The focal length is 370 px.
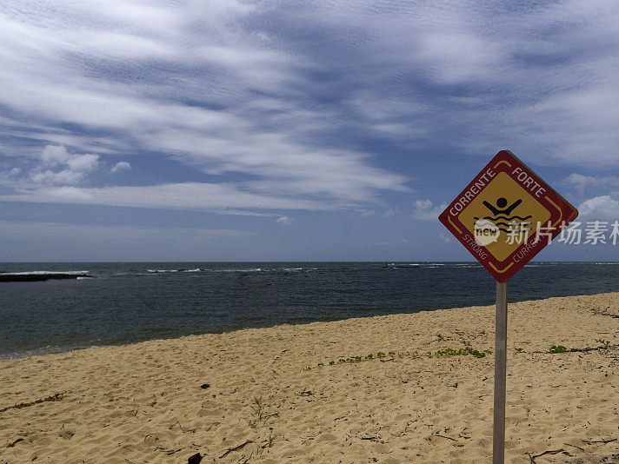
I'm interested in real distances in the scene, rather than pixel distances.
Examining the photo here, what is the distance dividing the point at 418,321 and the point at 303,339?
5527 mm

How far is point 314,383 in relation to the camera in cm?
763

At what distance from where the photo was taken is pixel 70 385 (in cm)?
859

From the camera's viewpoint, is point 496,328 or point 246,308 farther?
point 246,308

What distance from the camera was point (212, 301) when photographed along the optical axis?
27937mm

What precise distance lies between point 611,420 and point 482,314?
12519 mm

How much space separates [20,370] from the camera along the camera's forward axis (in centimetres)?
1033

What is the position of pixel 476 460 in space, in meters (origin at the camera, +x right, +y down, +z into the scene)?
(1.84, 2.53, 3.97)

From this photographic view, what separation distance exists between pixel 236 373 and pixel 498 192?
774 cm

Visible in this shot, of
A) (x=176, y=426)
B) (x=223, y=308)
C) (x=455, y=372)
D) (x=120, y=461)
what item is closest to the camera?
(x=120, y=461)

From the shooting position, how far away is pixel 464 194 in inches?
109

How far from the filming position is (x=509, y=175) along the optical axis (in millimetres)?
2568

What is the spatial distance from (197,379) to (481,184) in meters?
7.85

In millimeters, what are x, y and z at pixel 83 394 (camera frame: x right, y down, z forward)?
(-4809, 3470, 7926)

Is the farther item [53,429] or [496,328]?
[53,429]

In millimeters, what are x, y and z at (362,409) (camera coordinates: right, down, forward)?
(880, 2918, 5956)

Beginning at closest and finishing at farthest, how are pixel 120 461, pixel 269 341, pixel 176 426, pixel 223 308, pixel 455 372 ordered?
pixel 120 461 → pixel 176 426 → pixel 455 372 → pixel 269 341 → pixel 223 308

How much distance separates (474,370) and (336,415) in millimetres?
3312

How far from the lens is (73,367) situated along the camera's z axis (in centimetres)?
1026

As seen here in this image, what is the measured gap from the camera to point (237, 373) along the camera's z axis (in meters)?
8.69

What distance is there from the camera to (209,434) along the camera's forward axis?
18.3 ft

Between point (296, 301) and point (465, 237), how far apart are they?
26257mm

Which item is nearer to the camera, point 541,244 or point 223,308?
point 541,244
